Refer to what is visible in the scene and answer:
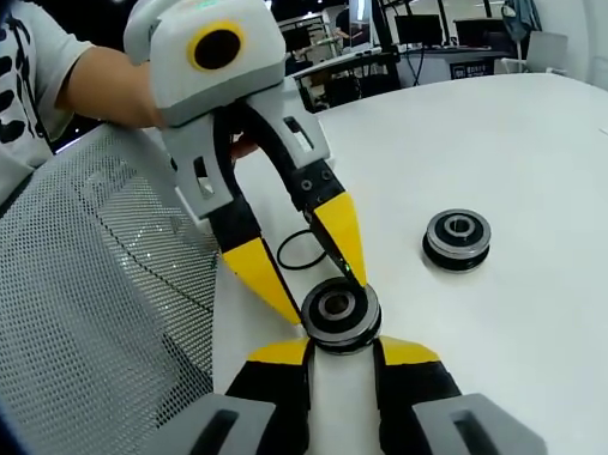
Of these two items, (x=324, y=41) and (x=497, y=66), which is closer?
(x=497, y=66)

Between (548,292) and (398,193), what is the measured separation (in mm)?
148

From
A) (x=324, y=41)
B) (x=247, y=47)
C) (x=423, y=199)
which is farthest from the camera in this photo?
(x=324, y=41)

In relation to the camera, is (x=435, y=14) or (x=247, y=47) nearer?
(x=247, y=47)

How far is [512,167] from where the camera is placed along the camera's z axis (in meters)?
0.179

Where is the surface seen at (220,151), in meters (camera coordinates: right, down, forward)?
(-0.049, -0.043, 0.135)

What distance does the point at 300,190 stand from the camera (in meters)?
0.125

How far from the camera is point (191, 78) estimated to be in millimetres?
102

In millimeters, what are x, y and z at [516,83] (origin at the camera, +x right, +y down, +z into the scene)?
(551, -391, 415)

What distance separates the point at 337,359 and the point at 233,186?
10.5 cm

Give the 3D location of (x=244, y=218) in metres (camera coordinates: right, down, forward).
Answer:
(-0.029, -0.004, 0.120)

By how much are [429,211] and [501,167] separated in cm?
10.4

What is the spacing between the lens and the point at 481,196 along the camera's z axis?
167mm

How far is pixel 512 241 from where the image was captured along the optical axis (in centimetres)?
12.5

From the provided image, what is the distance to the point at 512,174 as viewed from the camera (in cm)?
17.2

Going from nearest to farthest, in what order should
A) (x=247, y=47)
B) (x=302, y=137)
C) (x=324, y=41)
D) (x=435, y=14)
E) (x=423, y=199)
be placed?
1. (x=247, y=47)
2. (x=302, y=137)
3. (x=423, y=199)
4. (x=435, y=14)
5. (x=324, y=41)

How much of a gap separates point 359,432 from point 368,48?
75.1 cm

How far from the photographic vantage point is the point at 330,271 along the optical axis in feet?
0.553

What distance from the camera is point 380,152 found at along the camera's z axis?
11.14 inches

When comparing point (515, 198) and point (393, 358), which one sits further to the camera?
point (515, 198)

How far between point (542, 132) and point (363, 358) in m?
0.356

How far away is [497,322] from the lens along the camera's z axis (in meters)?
0.095

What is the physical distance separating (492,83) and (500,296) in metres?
0.651
